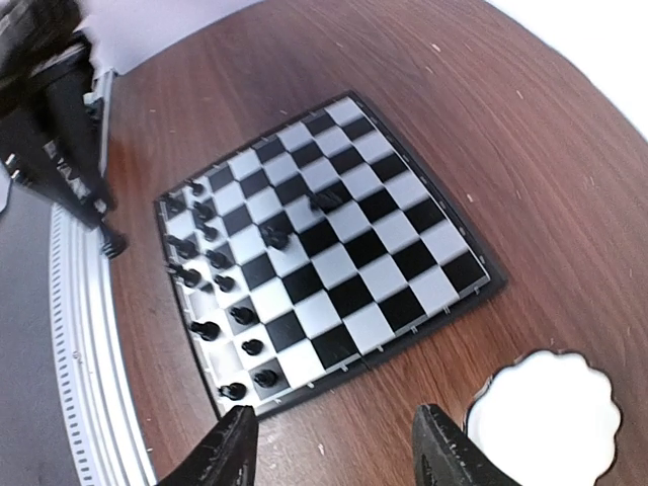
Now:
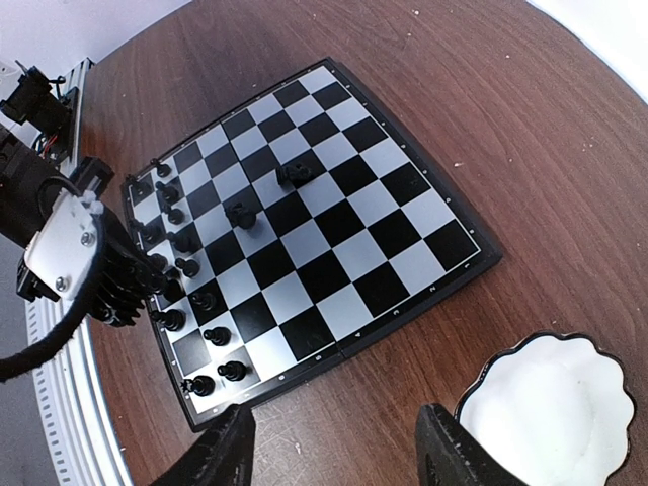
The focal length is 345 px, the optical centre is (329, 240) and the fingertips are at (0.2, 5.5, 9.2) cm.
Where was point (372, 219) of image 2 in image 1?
[394, 245]
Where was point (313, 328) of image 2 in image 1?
[340, 342]
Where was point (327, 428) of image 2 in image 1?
[349, 432]
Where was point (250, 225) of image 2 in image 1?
[283, 246]
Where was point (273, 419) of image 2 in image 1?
[300, 423]
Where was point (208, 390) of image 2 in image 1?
[240, 395]
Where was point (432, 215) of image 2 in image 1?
[447, 242]
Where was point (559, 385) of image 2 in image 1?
[554, 396]
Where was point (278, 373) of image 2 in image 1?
[307, 381]
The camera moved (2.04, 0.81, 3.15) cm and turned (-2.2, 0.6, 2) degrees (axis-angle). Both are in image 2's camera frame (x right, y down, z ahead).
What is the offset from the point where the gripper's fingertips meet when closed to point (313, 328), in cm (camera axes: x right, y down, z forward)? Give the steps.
Match in image 1: (340, 342)
Lens distortion: small
With the camera's turn undone = (340, 342) rotated by (2.2, -0.6, -2) degrees = (340, 327)
Shift in x = 340 − 313 = 27 px
Pixels from centre = 340 − 329 = 11 px
Depth = (focal length × move right − pixels from centre × move ahead) ÷ shift = (345 × 2.04 − 11 × 3.15) ÷ 27 = (703.8 − 34.65) ÷ 27 = 669.15 ÷ 27 = 24.8 cm
Right of the camera ≈ -1.2 cm
Down from the camera ≈ 6.5 cm
Offset = (right, down, depth) − fingertips = (-1.2, 6.5, 24.8) − (0.2, 5.5, 9.2) = (-1.4, 1.0, 15.6) cm
Between the fingers? no
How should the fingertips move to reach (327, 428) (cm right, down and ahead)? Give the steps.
Match in image 1: (349, 432)
Lens distortion: too large to triangulate
Depth by eye ≈ 23.3 cm
Right of the camera ≈ -0.1 cm
Down from the camera ≈ 14.2 cm
Offset = (right, down, depth) − fingertips = (-0.1, 14.2, 23.3) − (0.2, 5.5, 9.2) = (-0.3, 8.7, 14.1) cm
Between the fingers? no
